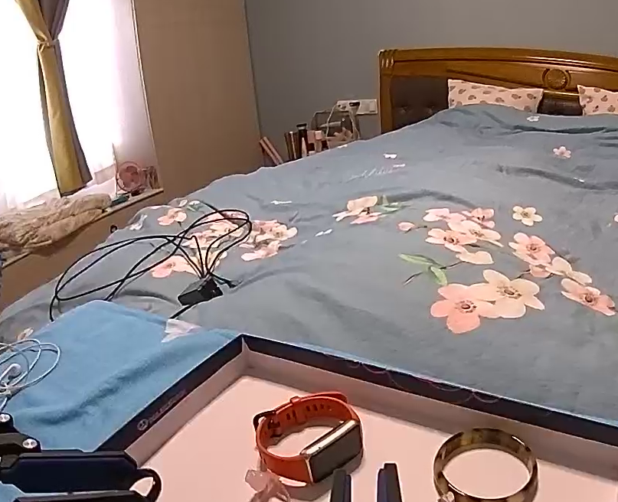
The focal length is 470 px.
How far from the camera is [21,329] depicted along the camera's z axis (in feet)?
2.886

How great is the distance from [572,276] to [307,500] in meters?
0.569

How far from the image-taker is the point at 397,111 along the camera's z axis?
2358mm

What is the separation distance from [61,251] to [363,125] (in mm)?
1715

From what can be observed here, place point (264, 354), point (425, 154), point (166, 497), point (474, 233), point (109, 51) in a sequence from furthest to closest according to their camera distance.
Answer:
point (109, 51) → point (425, 154) → point (474, 233) → point (264, 354) → point (166, 497)

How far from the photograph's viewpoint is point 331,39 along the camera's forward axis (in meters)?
2.540

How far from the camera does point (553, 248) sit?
28.63 inches

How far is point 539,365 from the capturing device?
426 millimetres

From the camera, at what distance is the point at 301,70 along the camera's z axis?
107.94 inches

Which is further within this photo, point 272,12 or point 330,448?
point 272,12

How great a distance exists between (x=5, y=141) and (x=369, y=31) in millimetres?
2003

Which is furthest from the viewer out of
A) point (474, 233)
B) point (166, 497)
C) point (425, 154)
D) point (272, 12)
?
point (272, 12)

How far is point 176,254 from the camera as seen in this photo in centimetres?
95.6

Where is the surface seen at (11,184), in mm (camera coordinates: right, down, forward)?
(-1603, -457, 2180)

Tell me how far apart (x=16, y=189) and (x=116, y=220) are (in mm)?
644

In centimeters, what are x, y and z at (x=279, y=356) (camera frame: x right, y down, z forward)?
(-2.3, 8.0, 35.4)

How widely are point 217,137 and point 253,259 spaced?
2098 millimetres

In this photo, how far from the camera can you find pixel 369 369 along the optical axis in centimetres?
31.0

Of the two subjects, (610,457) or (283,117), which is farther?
(283,117)

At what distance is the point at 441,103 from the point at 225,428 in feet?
7.025

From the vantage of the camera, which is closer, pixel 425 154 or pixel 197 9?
pixel 425 154

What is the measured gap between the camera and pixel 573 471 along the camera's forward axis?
223 millimetres

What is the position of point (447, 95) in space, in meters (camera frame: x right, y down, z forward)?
(0.631, -0.777, 2.119)
